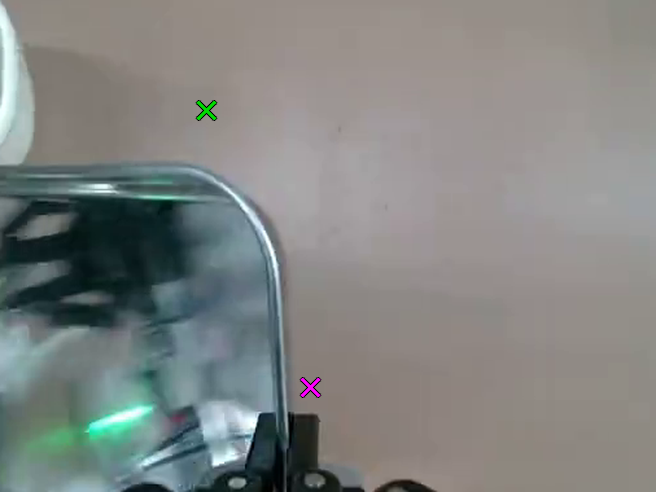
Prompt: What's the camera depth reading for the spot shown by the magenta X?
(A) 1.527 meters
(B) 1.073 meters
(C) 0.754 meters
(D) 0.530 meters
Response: D

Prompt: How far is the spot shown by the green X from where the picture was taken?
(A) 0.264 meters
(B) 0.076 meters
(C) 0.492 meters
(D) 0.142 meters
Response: C

